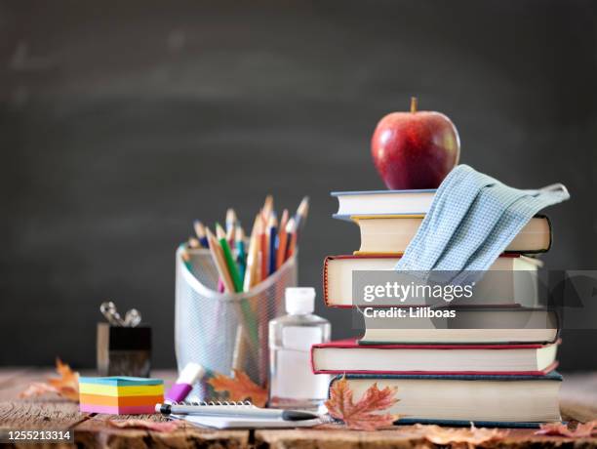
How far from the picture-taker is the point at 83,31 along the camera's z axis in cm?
168

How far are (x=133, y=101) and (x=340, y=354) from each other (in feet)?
3.16

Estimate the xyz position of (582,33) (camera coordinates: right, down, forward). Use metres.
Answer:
(0.57, -0.38, 1.62)

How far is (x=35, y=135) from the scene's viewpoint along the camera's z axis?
5.50 ft

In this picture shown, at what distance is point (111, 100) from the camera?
5.47ft

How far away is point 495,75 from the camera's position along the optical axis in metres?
1.63

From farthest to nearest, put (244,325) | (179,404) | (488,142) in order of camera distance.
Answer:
(488,142)
(244,325)
(179,404)

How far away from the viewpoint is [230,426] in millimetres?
774

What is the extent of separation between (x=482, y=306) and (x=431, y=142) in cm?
23

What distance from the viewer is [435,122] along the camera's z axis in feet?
3.26

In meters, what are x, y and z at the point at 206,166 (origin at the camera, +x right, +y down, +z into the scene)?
(-0.19, -0.12, 1.65)

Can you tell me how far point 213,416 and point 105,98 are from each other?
1.01 meters

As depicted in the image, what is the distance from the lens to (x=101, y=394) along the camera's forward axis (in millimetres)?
910

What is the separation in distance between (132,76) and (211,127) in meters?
0.20

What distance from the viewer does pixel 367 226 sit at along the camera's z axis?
913mm

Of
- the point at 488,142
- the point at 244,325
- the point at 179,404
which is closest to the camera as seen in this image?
the point at 179,404

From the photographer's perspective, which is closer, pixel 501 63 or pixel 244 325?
pixel 244 325

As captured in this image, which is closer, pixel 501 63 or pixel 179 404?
pixel 179 404

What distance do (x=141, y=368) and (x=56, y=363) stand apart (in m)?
0.55

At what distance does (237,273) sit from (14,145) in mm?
773

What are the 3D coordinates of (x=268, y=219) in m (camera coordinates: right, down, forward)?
(-0.04, -0.01, 1.21)

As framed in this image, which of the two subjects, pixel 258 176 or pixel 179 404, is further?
pixel 258 176

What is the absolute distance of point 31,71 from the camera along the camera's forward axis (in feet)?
5.56
